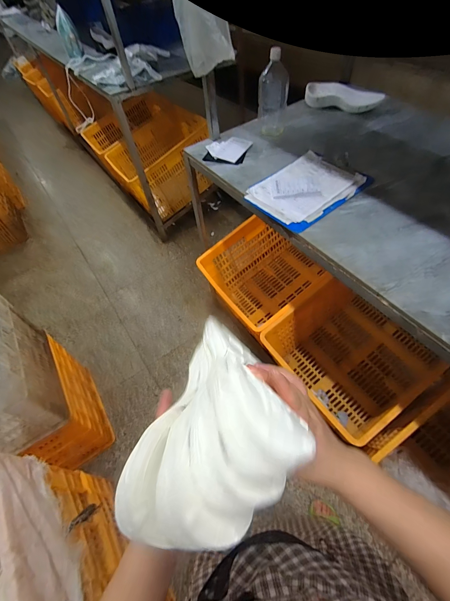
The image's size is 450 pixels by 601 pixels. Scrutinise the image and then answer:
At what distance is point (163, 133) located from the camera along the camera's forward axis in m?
2.18

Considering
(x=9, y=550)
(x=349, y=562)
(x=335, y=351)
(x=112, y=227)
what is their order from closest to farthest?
(x=349, y=562), (x=9, y=550), (x=335, y=351), (x=112, y=227)

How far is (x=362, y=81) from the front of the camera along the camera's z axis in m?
1.75

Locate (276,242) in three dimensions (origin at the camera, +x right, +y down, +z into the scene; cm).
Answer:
(28.7, -32.1, 156.8)

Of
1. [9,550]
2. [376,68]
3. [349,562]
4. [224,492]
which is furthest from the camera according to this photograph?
[376,68]

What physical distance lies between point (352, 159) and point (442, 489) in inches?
45.67

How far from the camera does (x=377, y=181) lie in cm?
78.1

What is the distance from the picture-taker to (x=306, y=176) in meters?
0.80

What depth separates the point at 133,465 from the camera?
206 millimetres

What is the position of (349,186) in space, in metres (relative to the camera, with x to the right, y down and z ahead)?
(0.342, -0.312, 0.775)

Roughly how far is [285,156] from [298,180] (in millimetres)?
189

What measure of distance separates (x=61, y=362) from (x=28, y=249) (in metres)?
1.55

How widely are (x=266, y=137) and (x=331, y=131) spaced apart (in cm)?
22.4

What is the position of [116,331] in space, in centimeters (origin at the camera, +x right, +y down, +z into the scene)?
(-64.4, 18.3, 167.9)

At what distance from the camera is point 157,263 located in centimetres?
203.4

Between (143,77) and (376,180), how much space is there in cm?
134.3

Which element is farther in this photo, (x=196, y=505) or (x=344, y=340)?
(x=344, y=340)

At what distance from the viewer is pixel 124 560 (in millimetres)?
276

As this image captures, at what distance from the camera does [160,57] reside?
1500 mm

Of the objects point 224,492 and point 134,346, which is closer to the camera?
point 224,492

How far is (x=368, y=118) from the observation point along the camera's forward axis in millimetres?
1023

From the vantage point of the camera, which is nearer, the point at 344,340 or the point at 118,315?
the point at 344,340

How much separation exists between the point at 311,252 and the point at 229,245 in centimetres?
69.6
